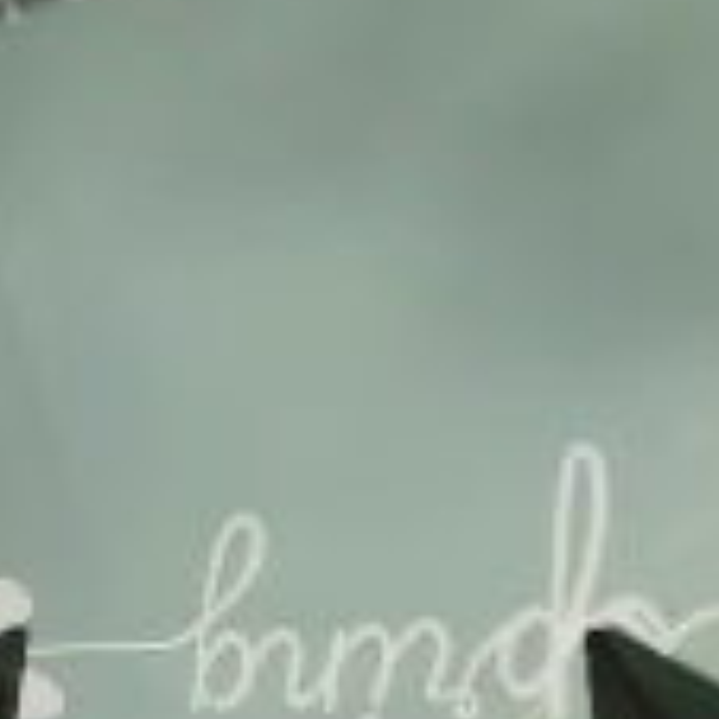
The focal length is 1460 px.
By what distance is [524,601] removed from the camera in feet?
0.757

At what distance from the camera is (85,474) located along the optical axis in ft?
0.903

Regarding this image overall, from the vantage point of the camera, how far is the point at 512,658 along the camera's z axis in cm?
23.6

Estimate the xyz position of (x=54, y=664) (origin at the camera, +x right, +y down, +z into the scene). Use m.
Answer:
(-0.063, 0.063, 0.297)

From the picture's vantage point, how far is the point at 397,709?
25.2cm

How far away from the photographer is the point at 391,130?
0.218 m

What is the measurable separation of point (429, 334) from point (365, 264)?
0.049 ft

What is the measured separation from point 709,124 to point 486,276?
0.041 meters

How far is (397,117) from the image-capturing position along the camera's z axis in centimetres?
21.7

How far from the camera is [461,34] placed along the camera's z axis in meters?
0.207

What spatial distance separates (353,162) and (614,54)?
45 millimetres

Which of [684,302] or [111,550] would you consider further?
[111,550]

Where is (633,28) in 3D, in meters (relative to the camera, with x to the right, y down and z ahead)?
(0.036, -0.043, 0.194)

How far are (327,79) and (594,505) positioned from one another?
0.076 metres

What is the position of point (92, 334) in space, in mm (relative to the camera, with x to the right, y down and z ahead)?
(-49, -5, 263)

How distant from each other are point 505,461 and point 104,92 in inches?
3.59

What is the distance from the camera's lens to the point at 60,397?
0.893 ft

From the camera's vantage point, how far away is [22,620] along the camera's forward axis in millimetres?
298

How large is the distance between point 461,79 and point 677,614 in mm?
84
